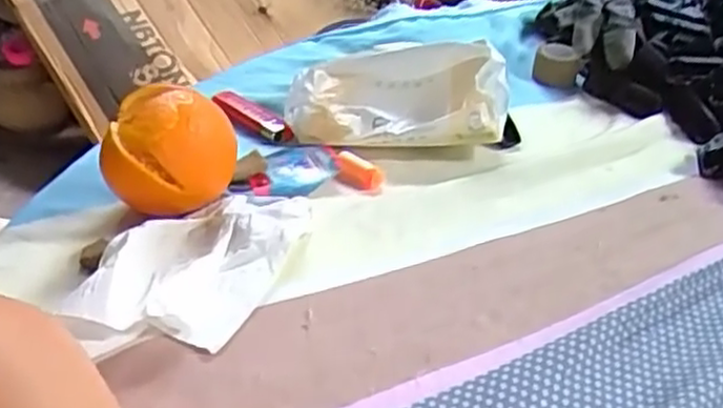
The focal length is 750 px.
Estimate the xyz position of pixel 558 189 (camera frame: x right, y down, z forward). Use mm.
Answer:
(127, -9, 484)

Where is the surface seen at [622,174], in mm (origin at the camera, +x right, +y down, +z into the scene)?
(177, -20, 509)

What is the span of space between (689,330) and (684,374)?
37mm

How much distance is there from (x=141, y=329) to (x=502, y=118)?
28.9cm

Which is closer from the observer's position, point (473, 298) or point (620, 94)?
point (473, 298)

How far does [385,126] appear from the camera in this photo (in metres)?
0.512

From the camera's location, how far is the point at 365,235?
438 mm

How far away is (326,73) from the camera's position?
0.556 m

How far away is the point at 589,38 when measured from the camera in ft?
2.066

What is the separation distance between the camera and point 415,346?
0.353 meters

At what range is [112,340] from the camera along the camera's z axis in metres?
0.339

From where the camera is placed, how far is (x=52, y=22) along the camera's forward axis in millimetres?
2184

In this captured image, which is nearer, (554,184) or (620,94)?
(554,184)

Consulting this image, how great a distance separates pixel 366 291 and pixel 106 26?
194.1cm

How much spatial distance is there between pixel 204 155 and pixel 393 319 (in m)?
0.140

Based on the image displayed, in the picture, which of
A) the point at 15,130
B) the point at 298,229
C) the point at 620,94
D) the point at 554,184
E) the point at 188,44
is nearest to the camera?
the point at 298,229

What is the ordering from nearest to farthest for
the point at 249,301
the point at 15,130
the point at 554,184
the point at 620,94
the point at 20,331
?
1. the point at 20,331
2. the point at 249,301
3. the point at 554,184
4. the point at 620,94
5. the point at 15,130

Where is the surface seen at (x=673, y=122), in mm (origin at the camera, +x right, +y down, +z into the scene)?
(237, -62, 573)

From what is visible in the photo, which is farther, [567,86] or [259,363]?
[567,86]

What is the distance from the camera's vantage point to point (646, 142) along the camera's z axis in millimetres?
549

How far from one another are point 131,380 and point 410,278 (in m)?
0.151

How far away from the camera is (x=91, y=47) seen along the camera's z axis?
2208 mm

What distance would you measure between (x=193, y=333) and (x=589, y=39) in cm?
43.8
